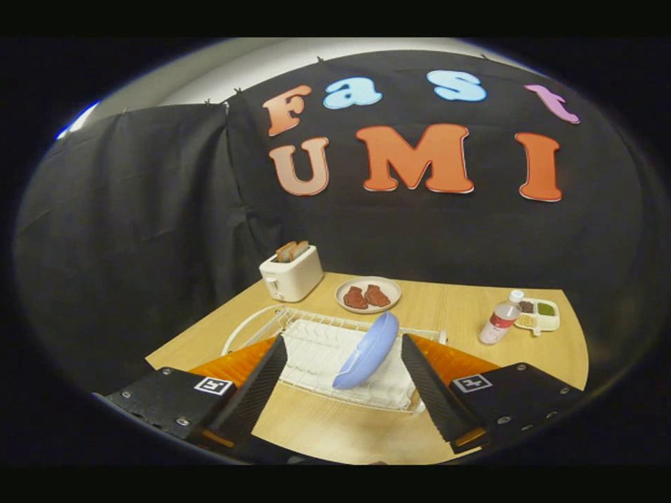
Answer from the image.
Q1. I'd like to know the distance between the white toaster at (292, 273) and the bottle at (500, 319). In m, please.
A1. 0.567 meters

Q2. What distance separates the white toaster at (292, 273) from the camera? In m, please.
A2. 0.539 meters

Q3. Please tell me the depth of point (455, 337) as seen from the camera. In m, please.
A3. 0.329 meters

